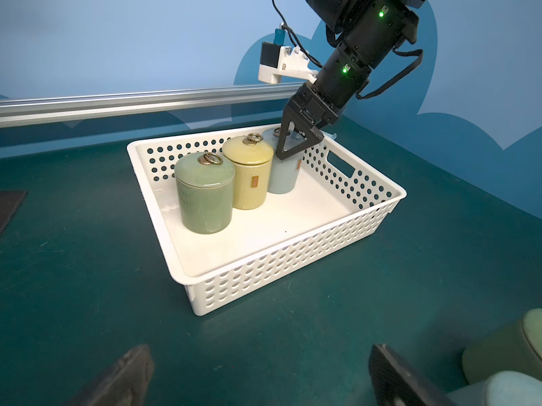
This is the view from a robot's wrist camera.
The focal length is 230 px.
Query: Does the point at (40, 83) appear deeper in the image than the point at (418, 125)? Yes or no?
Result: no
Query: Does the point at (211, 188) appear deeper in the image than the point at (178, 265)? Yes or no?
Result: yes
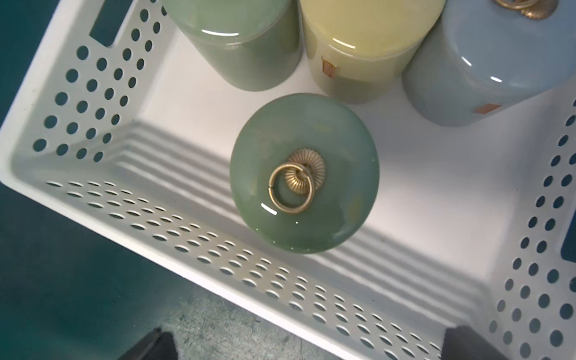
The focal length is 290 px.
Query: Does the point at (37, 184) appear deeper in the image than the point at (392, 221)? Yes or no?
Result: no
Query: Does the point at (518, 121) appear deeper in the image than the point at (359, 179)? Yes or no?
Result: yes
